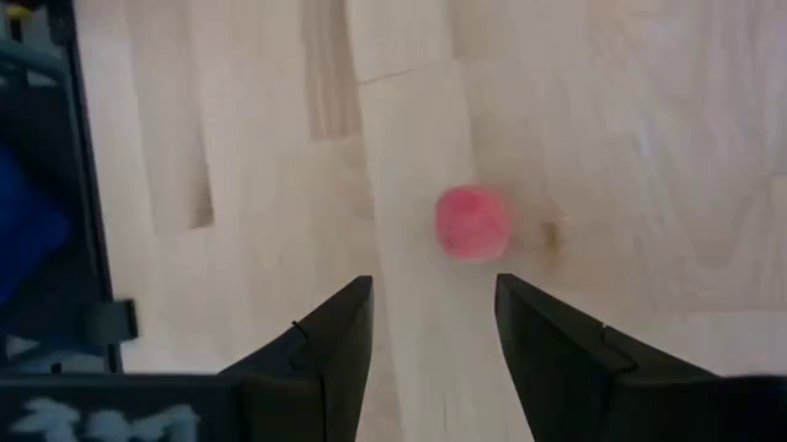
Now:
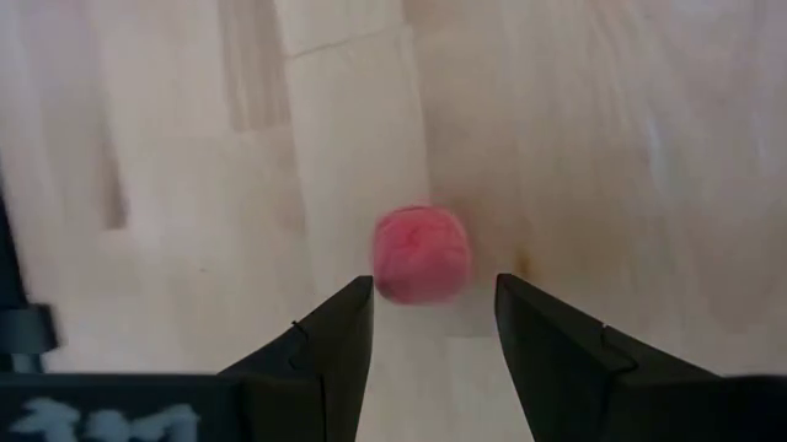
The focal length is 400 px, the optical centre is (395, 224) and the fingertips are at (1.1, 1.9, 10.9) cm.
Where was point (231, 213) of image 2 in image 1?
[307, 207]
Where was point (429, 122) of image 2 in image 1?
[474, 126]
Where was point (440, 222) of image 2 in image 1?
[485, 198]
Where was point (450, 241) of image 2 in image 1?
[493, 212]
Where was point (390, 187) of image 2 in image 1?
[444, 176]
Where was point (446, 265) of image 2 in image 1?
[490, 232]
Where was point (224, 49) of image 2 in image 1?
[307, 78]
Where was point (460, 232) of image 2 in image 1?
[500, 206]
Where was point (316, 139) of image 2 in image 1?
[383, 144]
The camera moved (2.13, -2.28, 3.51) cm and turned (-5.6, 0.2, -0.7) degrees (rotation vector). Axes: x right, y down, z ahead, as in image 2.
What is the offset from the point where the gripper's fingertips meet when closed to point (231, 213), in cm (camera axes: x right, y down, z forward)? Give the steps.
Match in image 1: (307, 207)
Lens distortion: small
Corrected for the turn = (307, 207) rotated by (5.6, -0.2, 0.7) degrees = (305, 166)
Shift in x = 305 − 231 = 74 px
Pixels from centre = 305 − 395 = -90 px
Depth = (focal length × move right − pixels from centre × move ahead) / shift = (400 × 2.13 − (-90) × 3.51) / 74 = (852 − (-315.9)) / 74 = 1167.9 / 74 = 15.8 cm
Right of the camera = (x − centre x) × depth / focal length = (231 − 395) × 15.8 / 400 = -6.5 cm
Down from the camera = (y − centre y) × depth / focal length = (213 − 224) × 15.8 / 400 = -0.4 cm
Offset = (right, down, depth) − fingertips = (-6.5, -0.4, 15.8) − (1.1, 1.9, 10.9) = (-7.6, -2.3, 4.9) cm
Between the fingers? no
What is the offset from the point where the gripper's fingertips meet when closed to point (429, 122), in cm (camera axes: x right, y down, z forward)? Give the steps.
Match in image 1: (474, 126)
Lens distortion: small
Corrected for the turn = (474, 126) rotated by (5.6, -0.2, 0.7) degrees = (476, 84)
Shift in x = 476 − 429 = 47 px
Pixels from centre = 476 − 395 = 81 px
Depth = (focal length × move right − pixels from centre × move ahead) / shift = (400 × 2.13 − 81 × 3.51) / 47 = (852 − 284.31) / 47 = 567.69 / 47 = 12.1 cm
Right of the camera = (x − centre x) × depth / focal length = (429 − 395) × 12.1 / 400 = 1.0 cm
Down from the camera = (y − centre y) × depth / focal length = (122 − 224) × 12.1 / 400 = -3.1 cm
Offset = (right, down, depth) − fingertips = (1.0, -3.1, 12.1) − (1.1, 1.9, 10.9) = (-0.1, -5.0, 1.2) cm
Between the fingers? no
